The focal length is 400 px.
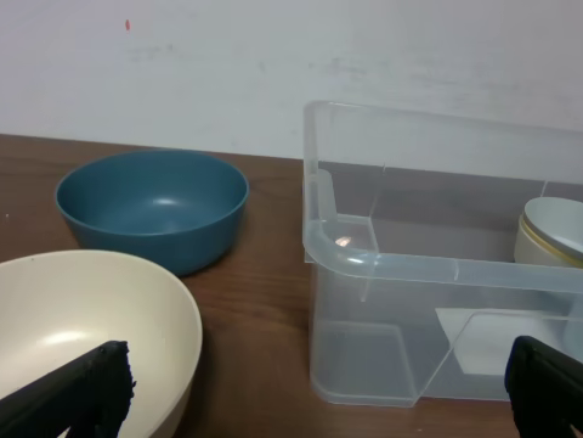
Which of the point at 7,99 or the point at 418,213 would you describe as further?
the point at 7,99

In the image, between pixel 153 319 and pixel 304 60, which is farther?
pixel 304 60

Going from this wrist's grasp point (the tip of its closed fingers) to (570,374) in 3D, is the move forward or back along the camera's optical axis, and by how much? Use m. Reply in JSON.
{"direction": "back", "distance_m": 0.028}

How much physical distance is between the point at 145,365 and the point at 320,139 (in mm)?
270

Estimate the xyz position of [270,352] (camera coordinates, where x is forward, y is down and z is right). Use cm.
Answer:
(30.2, 10.1, -1.6)

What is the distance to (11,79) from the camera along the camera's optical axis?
557 mm

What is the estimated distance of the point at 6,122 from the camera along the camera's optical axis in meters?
0.587

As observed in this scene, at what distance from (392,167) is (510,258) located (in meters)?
0.168

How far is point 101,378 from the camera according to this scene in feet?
0.281

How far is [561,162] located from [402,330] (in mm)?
353

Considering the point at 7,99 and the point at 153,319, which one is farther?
the point at 7,99

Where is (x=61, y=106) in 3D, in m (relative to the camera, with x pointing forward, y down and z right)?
(0.575, -0.160, -0.327)

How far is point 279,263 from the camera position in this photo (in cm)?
39.5

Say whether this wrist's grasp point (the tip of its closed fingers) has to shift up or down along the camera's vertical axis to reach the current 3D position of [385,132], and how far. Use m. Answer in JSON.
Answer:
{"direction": "up", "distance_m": 0.127}

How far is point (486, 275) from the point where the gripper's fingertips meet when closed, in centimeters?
12.8

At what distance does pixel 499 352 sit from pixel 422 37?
44.3cm

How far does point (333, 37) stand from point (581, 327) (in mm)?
451

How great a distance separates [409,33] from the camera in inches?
20.61

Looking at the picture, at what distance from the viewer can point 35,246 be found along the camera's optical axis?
385 millimetres

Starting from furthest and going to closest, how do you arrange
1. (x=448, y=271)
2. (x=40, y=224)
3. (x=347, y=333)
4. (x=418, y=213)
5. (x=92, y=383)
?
(x=418, y=213)
(x=40, y=224)
(x=347, y=333)
(x=448, y=271)
(x=92, y=383)

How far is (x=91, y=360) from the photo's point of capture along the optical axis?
0.274ft

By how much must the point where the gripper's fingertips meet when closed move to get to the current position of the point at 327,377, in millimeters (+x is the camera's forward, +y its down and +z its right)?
(164, 71, 20)

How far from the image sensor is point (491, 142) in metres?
0.425

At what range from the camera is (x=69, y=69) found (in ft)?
1.802

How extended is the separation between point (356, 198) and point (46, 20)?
0.456 metres

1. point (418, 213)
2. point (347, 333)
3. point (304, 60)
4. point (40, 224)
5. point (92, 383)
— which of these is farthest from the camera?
point (304, 60)

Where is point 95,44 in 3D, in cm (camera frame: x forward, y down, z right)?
(53.3, -23.1, -25.9)
